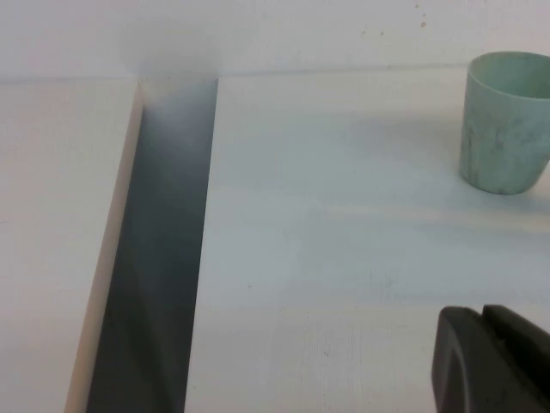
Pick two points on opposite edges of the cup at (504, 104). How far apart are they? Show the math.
Real size ≈ 10.6 cm
Opposite edges: (504, 52), (504, 194)
Size in the image = 194 - 52 = 142 px
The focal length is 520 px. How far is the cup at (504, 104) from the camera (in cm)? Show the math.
Distance = focal length · real size / size in the image = 520 · 10.6 / 142 = 38.8 cm
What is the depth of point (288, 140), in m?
0.473
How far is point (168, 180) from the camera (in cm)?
67.0
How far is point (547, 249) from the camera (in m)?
0.349
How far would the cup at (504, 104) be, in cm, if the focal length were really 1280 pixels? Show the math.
Distance = focal length · real size / size in the image = 1280 · 10.6 / 142 = 95.5 cm
